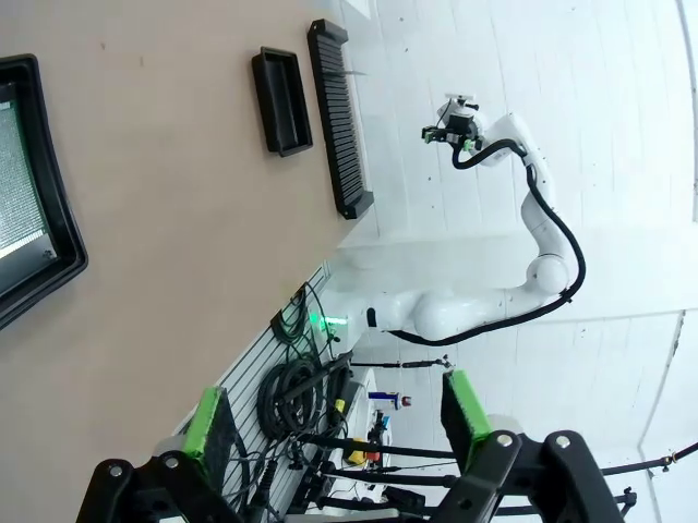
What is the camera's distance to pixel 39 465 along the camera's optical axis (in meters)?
0.228

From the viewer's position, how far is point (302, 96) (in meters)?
0.709

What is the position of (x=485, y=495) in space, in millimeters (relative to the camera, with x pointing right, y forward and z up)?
(31, 75, -52)

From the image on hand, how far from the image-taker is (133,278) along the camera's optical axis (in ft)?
1.201

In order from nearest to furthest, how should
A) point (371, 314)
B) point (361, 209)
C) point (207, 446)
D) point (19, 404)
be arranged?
point (207, 446) → point (19, 404) → point (361, 209) → point (371, 314)

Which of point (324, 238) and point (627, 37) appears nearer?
point (324, 238)

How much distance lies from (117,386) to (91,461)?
8.2 centimetres

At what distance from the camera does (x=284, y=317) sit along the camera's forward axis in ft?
3.153

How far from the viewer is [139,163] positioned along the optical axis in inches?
14.69

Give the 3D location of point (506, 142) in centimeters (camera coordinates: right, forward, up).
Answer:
(40.8, 92.3, 32.1)

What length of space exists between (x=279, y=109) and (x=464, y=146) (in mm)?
498

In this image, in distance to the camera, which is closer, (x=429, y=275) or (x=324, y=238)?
(x=324, y=238)

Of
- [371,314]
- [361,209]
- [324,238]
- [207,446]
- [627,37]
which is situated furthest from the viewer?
[627,37]

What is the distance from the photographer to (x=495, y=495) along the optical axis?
3.02 inches

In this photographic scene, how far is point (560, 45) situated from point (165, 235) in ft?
6.775

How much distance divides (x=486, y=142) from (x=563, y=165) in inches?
44.00

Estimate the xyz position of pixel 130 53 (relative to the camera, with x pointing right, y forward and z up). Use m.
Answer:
(-0.239, 0.343, 0.235)

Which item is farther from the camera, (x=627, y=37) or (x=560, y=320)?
(x=560, y=320)

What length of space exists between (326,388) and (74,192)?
3.348ft

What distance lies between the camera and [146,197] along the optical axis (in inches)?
15.18

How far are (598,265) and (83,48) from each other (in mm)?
2273

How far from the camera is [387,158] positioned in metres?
2.076

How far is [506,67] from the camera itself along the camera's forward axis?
1.723 metres
